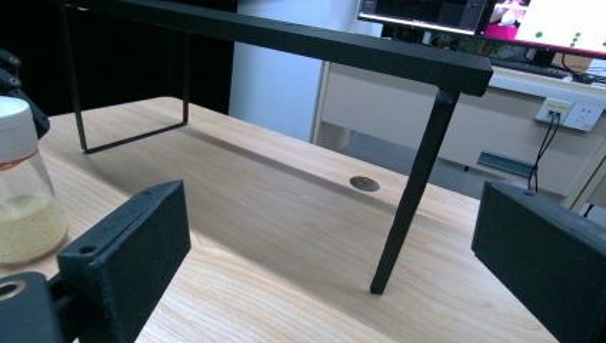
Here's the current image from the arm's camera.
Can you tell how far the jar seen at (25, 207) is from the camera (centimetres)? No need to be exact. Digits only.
30
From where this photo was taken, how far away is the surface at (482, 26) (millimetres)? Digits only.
1411
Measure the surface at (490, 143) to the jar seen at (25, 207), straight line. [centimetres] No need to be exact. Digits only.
177
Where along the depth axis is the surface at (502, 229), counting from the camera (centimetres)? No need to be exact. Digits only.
9
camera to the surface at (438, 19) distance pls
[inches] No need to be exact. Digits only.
58
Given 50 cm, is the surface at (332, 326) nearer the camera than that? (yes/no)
yes
